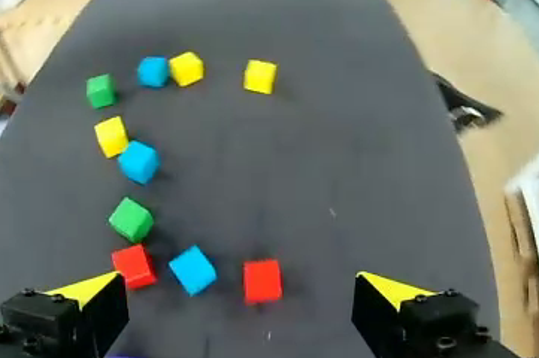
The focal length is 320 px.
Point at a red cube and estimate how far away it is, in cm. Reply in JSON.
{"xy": [260, 275], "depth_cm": 26.2}
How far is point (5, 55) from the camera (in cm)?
113.8
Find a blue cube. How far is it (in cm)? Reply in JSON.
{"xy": [193, 270], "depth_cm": 26.0}
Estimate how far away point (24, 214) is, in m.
0.300
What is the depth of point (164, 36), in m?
0.483
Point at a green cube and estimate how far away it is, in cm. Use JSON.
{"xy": [130, 218], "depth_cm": 28.1}
